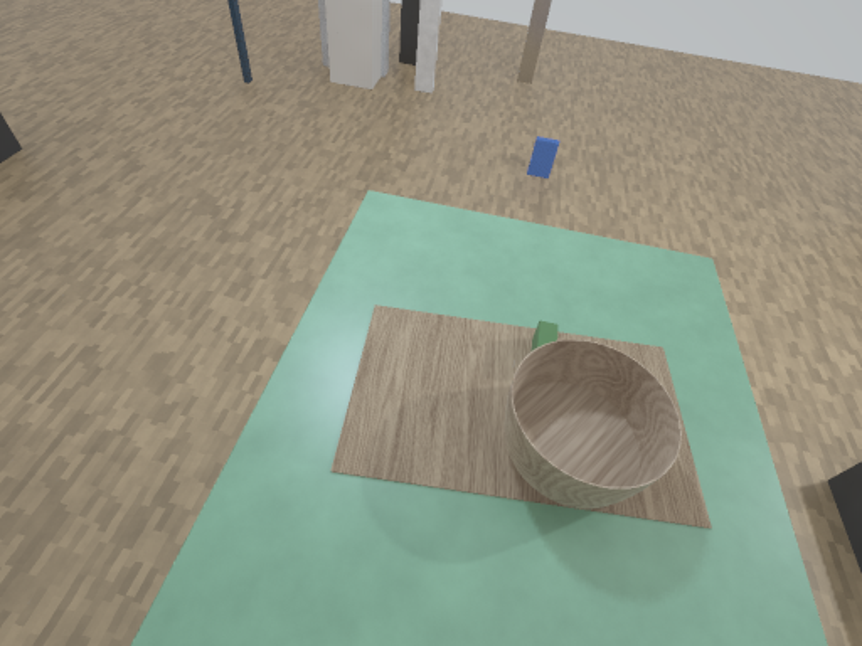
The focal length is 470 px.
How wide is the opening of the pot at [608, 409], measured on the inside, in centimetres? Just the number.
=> 18.7
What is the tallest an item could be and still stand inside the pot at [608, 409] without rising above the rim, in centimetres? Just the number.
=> 8.1
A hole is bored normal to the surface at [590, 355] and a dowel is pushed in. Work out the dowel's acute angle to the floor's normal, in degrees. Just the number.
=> 86
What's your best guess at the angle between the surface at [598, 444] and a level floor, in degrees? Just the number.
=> 0
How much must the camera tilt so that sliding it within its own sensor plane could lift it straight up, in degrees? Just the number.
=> 49
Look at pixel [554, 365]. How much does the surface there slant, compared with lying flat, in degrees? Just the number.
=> 82
